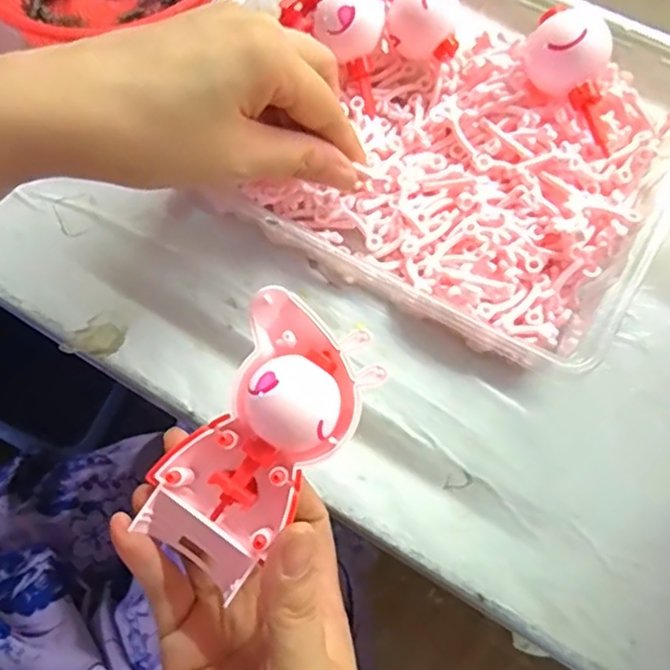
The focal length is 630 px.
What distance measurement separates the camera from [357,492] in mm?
264

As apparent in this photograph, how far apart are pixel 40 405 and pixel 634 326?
0.854 metres

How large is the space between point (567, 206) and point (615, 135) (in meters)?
0.046

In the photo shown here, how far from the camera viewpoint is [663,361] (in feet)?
0.950

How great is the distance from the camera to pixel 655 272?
0.985 ft

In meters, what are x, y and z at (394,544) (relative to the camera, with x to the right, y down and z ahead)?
(0.024, 0.085, 0.258)

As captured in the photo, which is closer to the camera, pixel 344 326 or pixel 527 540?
pixel 527 540

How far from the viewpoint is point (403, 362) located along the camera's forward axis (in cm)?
28.5

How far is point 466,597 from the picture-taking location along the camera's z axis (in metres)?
0.253

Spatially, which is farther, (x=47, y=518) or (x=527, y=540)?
(x=47, y=518)

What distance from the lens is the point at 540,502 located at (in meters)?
0.265

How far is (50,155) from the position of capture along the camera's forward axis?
212 mm

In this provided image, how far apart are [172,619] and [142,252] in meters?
0.163

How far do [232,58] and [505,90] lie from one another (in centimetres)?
13.9

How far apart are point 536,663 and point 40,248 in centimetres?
88.7

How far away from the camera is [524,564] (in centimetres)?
25.7

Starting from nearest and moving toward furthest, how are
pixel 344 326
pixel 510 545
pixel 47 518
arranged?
pixel 510 545, pixel 344 326, pixel 47 518

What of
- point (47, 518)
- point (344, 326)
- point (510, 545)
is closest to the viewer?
point (510, 545)

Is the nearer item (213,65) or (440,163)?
(213,65)

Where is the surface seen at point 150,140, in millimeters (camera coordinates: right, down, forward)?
(-64, -67, 216)

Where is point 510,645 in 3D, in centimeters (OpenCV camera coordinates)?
(24.4, 43.7, 89.6)

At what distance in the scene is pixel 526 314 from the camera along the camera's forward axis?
0.906 ft

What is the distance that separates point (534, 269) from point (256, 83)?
14.0cm
